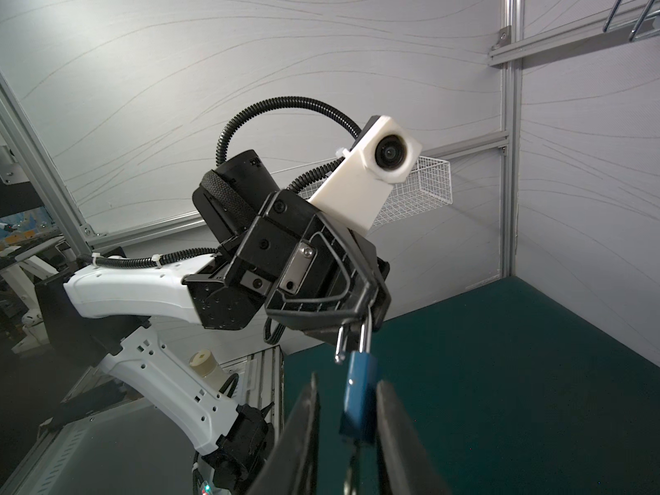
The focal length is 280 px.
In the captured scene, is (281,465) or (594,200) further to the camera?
(594,200)

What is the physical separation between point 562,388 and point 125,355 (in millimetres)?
730

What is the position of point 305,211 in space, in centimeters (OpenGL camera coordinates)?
(-1.4, 2.1, -17.3)

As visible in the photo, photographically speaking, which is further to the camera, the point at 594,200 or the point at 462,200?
the point at 462,200

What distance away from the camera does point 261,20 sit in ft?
1.79

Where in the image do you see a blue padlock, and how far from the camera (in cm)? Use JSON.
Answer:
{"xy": [359, 394], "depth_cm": 8.5}

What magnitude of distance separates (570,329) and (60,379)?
1.42 m

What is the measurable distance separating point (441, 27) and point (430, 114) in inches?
6.63

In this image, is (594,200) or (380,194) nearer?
(380,194)

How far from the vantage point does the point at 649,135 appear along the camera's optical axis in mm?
419

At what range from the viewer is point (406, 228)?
2.435 ft

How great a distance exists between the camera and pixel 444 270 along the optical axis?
2.643 feet

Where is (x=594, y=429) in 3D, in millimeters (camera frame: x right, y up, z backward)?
(437, -281, -438)

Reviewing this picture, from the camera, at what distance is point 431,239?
764 mm

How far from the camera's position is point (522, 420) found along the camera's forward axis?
47.8cm

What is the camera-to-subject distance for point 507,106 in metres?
0.66

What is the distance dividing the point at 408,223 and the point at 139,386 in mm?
627

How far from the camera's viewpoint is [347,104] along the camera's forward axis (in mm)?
618
